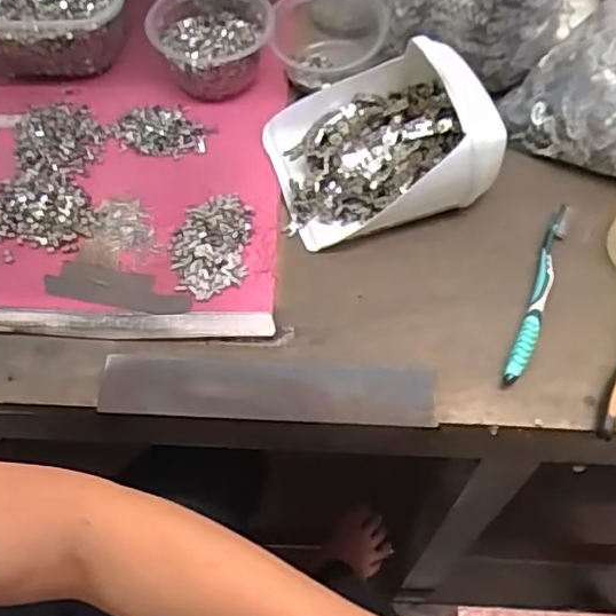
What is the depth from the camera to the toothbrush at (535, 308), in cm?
54.8
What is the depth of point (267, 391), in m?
0.506
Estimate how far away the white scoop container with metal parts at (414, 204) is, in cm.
58.7
